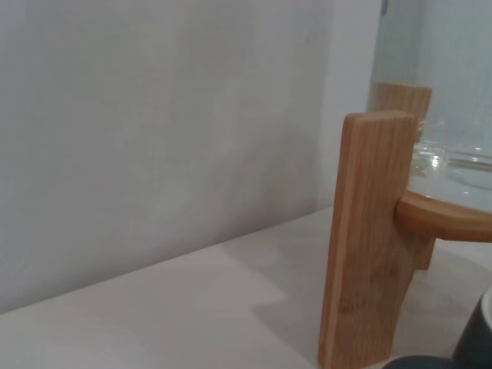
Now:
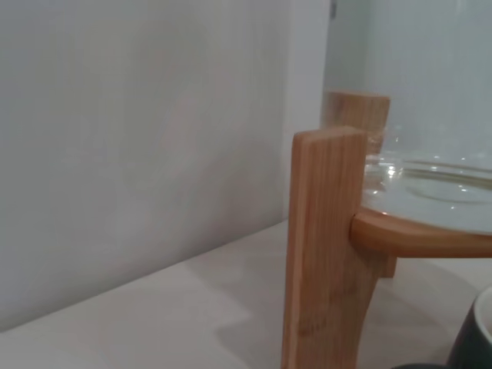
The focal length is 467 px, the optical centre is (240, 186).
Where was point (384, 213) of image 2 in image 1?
[430, 197]
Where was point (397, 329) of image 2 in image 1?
[432, 318]
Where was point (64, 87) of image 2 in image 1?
[119, 68]
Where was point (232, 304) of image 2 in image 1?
[268, 286]
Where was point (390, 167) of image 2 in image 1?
[434, 156]
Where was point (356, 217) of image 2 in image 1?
[402, 199]
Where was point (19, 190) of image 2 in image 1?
[73, 164]
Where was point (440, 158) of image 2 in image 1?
[481, 150]
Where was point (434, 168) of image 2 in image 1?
[475, 159]
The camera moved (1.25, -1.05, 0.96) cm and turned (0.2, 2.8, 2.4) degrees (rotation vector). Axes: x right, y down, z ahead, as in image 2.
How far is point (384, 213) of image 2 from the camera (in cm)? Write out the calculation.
Match in image 1: (430, 197)
Lens distortion: small
Corrected for the turn = (430, 197) rotated by (-0.2, -2.8, -2.4) degrees = (404, 191)
Shift in y = 191 - 213 = -22 px
Pixels from centre = 191 - 186 = 5 px
Depth = (focal length * move down - pixels from centre * move ahead) / shift = (467 * (-1.05) - 5 * 0.96) / (-22) = (-490.35 - 4.8) / (-22) = -495.15 / (-22) = 22.5 cm
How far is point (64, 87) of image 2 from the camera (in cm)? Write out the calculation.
Match in image 1: (119, 68)
Lens distortion: small
Corrected for the turn = (119, 68) rotated by (-0.2, -2.8, -2.4) degrees = (90, 74)
Shift in x = 90 - 64 = 26 px
Pixels from centre = 90 - 240 = -150 px
Depth = (focal length * move right - pixels from centre * move ahead) / shift = (467 * 1.25 - (-150) * 0.96) / 26 = (583.75 - (-144)) / 26 = 727.75 / 26 = 28.0 cm
